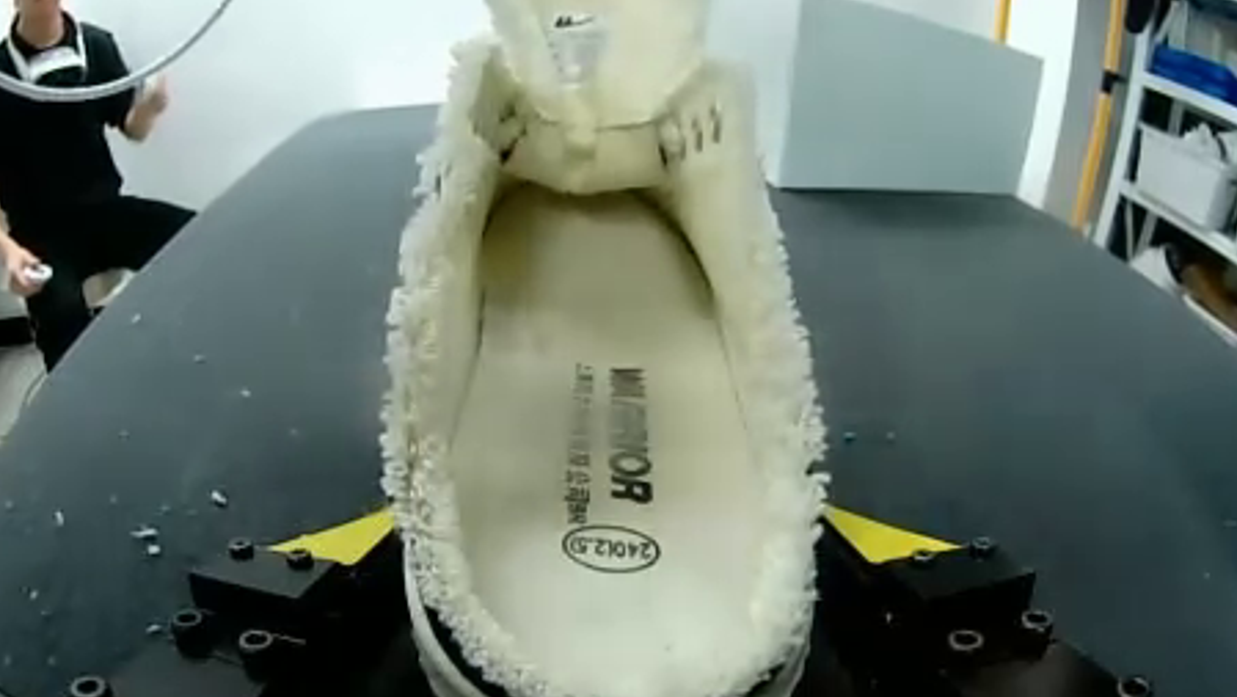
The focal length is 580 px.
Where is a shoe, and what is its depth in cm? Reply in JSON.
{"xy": [593, 687], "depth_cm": 6.6}
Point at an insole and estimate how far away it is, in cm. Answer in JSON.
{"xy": [607, 417], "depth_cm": 11.6}
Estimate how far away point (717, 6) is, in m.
0.427
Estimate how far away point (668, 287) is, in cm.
13.1
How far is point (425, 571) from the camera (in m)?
0.074
